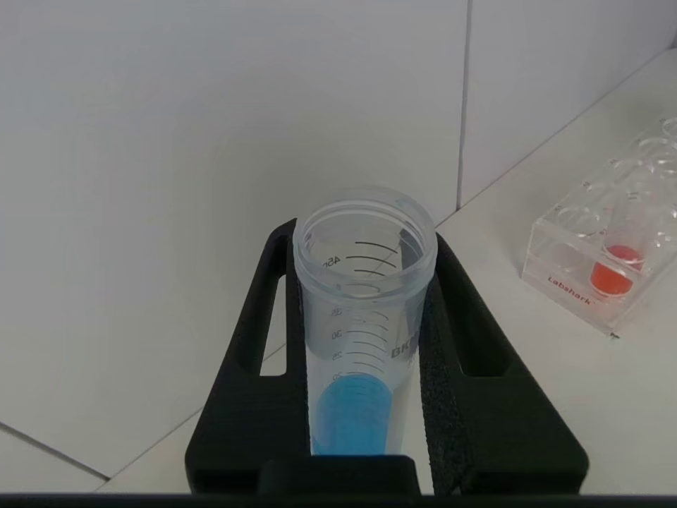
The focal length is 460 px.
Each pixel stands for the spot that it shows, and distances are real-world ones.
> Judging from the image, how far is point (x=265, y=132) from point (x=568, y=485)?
0.245 metres
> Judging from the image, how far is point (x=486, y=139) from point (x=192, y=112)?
0.297 metres
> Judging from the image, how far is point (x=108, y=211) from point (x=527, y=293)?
0.340 metres
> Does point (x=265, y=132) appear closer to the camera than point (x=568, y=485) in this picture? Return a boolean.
false
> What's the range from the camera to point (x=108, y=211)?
0.233 metres
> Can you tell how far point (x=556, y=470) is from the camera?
0.063 metres
